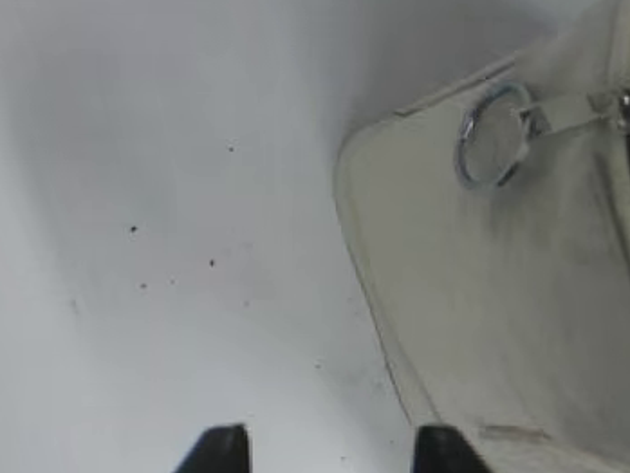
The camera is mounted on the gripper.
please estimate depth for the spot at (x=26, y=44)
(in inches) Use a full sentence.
The spot at (x=26, y=44) has a depth from the camera of 10.8 inches.
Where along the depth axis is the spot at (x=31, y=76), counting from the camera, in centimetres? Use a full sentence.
The camera sees the spot at (x=31, y=76) at a depth of 27.4 centimetres.
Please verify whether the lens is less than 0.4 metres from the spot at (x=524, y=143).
yes
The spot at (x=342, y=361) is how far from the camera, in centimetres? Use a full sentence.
The spot at (x=342, y=361) is at a depth of 30.7 centimetres.
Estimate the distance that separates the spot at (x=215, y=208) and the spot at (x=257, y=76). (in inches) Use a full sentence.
In the real scene, the spot at (x=215, y=208) and the spot at (x=257, y=76) are separated by 1.9 inches, point to point.
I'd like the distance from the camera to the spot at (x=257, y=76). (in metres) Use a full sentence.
The camera is separated from the spot at (x=257, y=76) by 0.307 metres.
